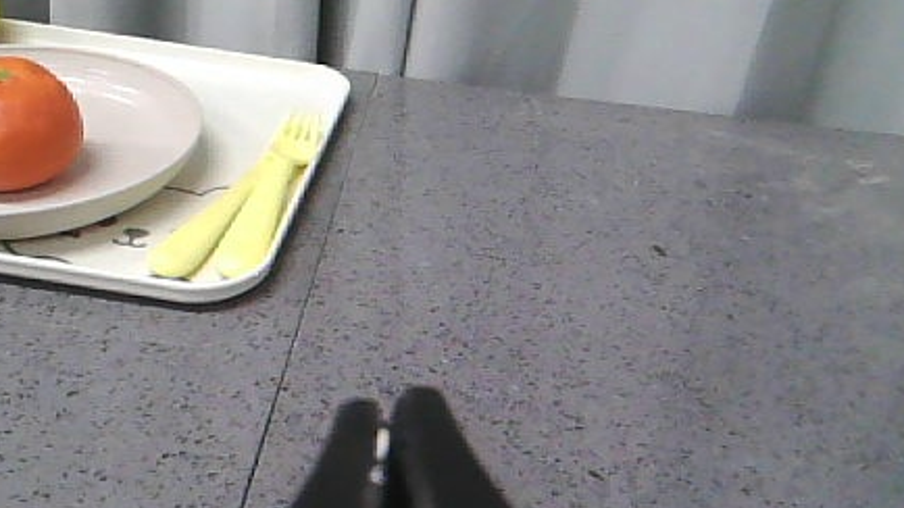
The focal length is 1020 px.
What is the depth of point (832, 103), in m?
0.712
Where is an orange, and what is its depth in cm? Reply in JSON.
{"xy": [3, 119], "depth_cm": 47.3}
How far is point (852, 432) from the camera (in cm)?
41.3
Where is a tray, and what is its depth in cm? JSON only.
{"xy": [244, 90], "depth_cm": 64.2}
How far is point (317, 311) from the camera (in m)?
0.450
